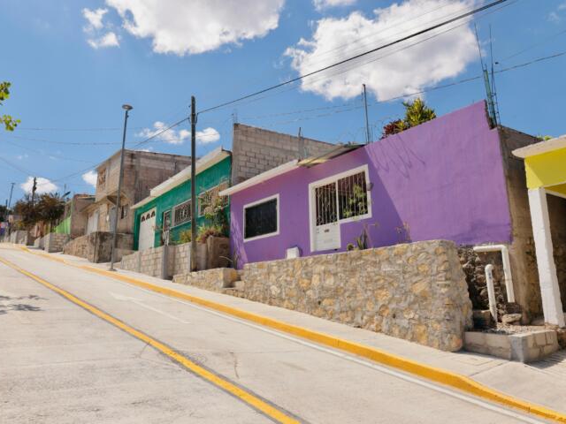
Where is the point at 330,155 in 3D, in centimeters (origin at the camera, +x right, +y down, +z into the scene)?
(141, -171, 1284)

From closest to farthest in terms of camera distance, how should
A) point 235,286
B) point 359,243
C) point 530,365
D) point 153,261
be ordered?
point 530,365
point 359,243
point 235,286
point 153,261

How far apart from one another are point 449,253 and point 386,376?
9.24 feet

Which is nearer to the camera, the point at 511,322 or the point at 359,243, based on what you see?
the point at 511,322

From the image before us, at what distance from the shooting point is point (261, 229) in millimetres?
16044

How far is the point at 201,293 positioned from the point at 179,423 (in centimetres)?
1023

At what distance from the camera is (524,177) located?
9.21 meters

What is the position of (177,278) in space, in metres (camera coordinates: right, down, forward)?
(-4.32, 2.72, 17.27)

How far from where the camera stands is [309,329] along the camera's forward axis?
873 centimetres

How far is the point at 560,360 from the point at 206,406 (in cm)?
596

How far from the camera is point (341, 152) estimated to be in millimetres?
12730

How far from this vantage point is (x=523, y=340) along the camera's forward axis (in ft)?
22.1

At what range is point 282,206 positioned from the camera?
1503 centimetres

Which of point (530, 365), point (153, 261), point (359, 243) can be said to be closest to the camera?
point (530, 365)

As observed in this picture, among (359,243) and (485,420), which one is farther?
(359,243)

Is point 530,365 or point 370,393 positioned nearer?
point 370,393

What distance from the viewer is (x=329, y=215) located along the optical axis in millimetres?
13353

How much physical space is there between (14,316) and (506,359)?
338 inches

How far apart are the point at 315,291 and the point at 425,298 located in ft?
10.9

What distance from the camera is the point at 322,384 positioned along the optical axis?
5.30 meters

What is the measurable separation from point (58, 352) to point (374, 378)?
14.0ft

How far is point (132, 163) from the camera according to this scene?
1180 inches

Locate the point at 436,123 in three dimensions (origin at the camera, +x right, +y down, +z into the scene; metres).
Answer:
(3.73, -2.16, 10.51)
